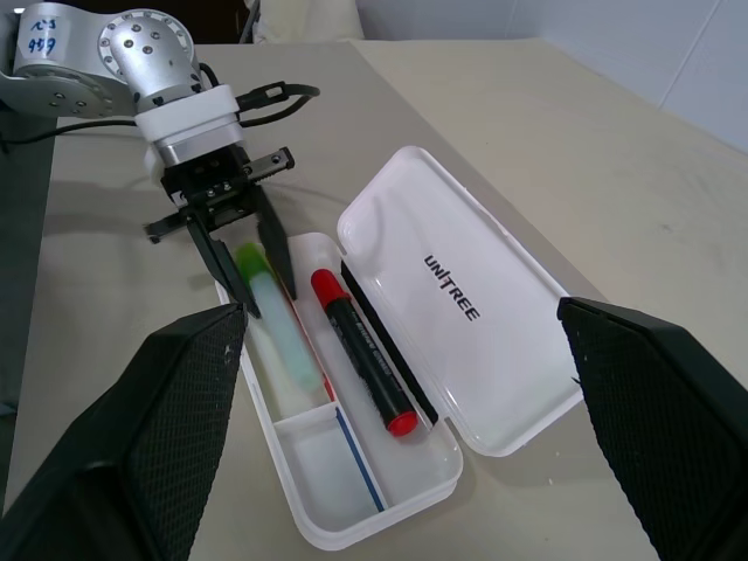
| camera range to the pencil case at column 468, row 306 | 26.4 cm |
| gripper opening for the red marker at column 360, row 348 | 1.7 cm |
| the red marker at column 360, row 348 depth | 27.4 cm |
